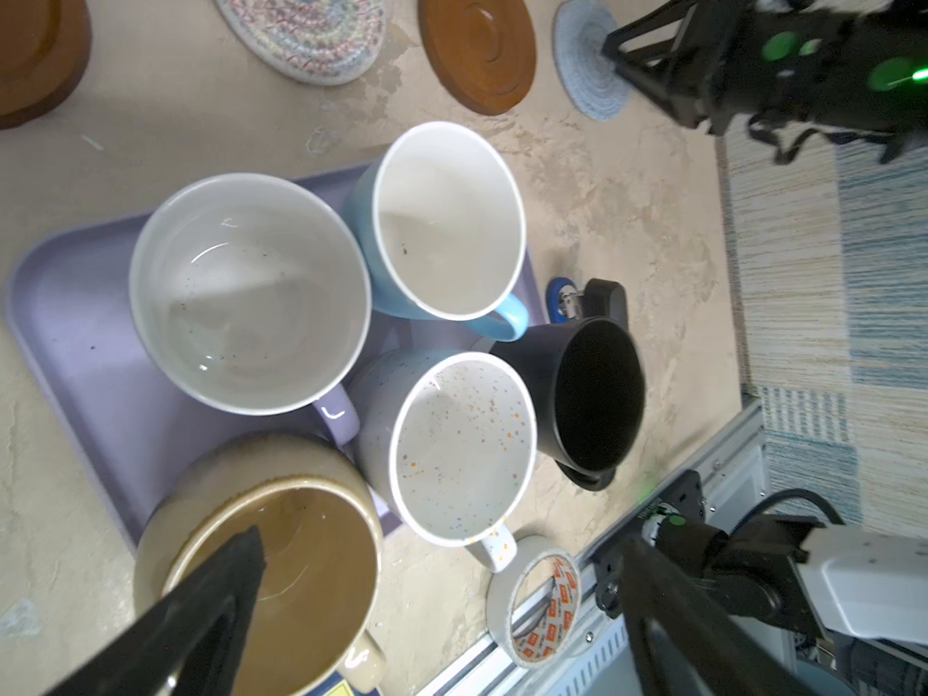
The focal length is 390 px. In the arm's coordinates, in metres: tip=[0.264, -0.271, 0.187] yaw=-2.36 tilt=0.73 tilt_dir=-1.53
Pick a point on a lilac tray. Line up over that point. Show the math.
Lilac tray: pixel (137, 428)
Going straight down, the gripper lands at: (327, 469)
Offset right in the image ≈ -0.075 m
Offset up in the image ≈ 0.012 m
Image right, in the arm's axes = (cos(yaw), sin(yaw)) = (cos(-2.36), sin(-2.36)) = (-0.710, -0.704)
Image up, in the arm's axes = (-sin(yaw), cos(yaw)) = (0.704, -0.710)
Move = offset right * image right + offset up * image up = -0.075 * (-0.710, -0.704) + 0.012 * (0.704, -0.710) = (0.062, 0.044) m
Target = tip + move = (0.264, -0.271) + (0.062, 0.044) = (0.326, -0.227) m
Distance to move = sqrt(0.062^2 + 0.044^2) = 0.076 m
Lined up already (within 0.02 m)? 0.076 >= 0.02, so no
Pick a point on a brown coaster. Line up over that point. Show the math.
Brown coaster: pixel (477, 35)
Going straight down, the gripper lands at: (327, 469)
Offset right in the image ≈ 0.133 m
Offset up in the image ≈ 0.282 m
Image right, in the arm's axes = (cos(yaw), sin(yaw)) = (cos(-2.36), sin(-2.36)) = (-0.710, -0.704)
Image up, in the arm's axes = (-sin(yaw), cos(yaw)) = (0.704, -0.710)
Move = offset right * image right + offset up * image up = 0.133 * (-0.710, -0.704) + 0.282 * (0.704, -0.710) = (0.104, -0.294) m
Target = tip + move = (0.264, -0.271) + (0.104, -0.294) = (0.368, -0.565) m
Distance to move = sqrt(0.104^2 + (-0.294)^2) = 0.312 m
Lined up already (within 0.02 m)? 0.312 >= 0.02, so no
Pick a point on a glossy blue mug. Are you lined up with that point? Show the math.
Glossy blue mug: pixel (461, 194)
Going straight down, the gripper lands at: (327, 469)
Offset right in the image ≈ 0.074 m
Offset up in the image ≈ 0.130 m
Image right, in the arm's axes = (cos(yaw), sin(yaw)) = (cos(-2.36), sin(-2.36)) = (-0.710, -0.704)
Image up, in the arm's axes = (-sin(yaw), cos(yaw)) = (0.704, -0.710)
Move = offset right * image right + offset up * image up = 0.074 * (-0.710, -0.704) + 0.130 * (0.704, -0.710) = (0.039, -0.144) m
Target = tip + move = (0.264, -0.271) + (0.039, -0.144) = (0.303, -0.415) m
Distance to move = sqrt(0.039^2 + (-0.144)^2) = 0.149 m
Lined up (within 0.02 m)? 0.149 >= 0.02, so no
